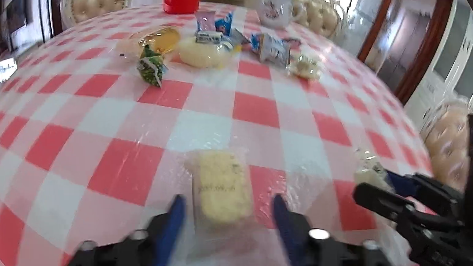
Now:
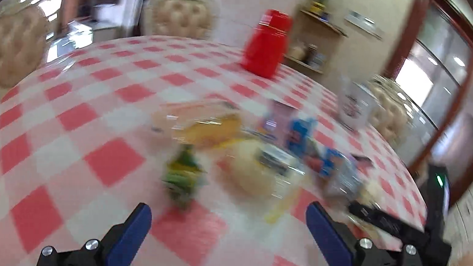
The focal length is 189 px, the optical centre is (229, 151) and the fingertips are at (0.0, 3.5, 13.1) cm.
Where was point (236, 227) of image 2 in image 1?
[199, 84]
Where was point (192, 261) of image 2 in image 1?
[174, 105]
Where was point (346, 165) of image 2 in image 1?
[267, 36]
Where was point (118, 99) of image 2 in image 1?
[81, 61]
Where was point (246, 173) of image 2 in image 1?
[191, 52]
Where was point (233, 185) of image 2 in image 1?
[188, 66]
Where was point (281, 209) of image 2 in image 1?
[228, 70]
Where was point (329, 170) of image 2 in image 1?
[258, 45]
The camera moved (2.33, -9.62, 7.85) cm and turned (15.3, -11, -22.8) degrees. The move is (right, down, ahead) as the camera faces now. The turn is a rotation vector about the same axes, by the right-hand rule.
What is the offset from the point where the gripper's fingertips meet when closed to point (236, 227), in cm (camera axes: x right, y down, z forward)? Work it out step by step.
Same point in image 1: (199, 84)
Lens distortion: too large to triangulate
Depth: about 16.9 cm
Right of the camera: about 0.7 cm
Down from the camera: about 7.2 cm
From the fingertips = (right, down, depth) - fingertips = (0.7, 7.2, 16.9) - (0.0, 3.5, 13.1) = (0.7, 3.7, 3.8) cm
Between the fingers? no
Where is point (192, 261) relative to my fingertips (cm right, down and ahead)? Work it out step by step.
Same point in image 1: (174, 105)
Lens distortion: too large to triangulate
Depth: about 13.2 cm
Right of the camera: about -3.0 cm
Down from the camera: about 8.9 cm
From the fingertips = (right, down, depth) - fingertips = (-3.0, 8.9, 13.2) - (0.0, 3.5, 13.1) = (-3.0, 5.4, 0.1) cm
Between the fingers? no
